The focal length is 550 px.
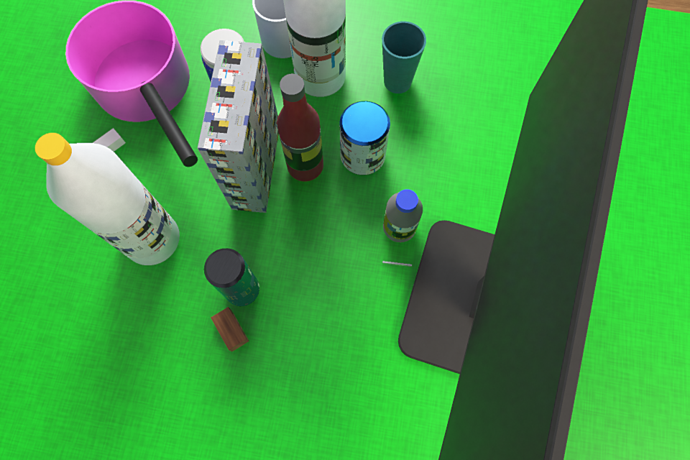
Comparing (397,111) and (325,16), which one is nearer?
(325,16)

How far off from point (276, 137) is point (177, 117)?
178 mm

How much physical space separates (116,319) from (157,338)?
7.0cm

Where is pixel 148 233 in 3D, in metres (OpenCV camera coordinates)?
(-0.269, 0.005, 0.756)

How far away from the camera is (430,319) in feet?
2.664

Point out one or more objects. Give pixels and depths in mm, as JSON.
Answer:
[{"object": "can", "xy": [364, 137], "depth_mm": 796}, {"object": "bottle", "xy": [299, 131], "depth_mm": 749}]

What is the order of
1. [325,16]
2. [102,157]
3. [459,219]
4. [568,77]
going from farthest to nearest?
1. [459,219]
2. [325,16]
3. [102,157]
4. [568,77]

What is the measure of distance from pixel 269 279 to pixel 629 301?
54.2cm

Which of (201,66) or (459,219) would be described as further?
(201,66)

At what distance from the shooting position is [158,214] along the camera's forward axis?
76.8 centimetres

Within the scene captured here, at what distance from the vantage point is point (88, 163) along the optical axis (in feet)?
1.985

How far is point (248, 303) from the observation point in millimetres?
820

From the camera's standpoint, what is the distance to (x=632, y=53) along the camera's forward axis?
0.407 meters

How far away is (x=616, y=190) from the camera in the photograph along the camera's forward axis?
88.7cm

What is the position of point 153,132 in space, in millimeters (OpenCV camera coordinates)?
(-320, -163, 923)

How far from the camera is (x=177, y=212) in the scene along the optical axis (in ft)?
2.880

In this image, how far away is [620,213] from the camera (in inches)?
34.42

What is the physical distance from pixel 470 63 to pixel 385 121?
0.861ft
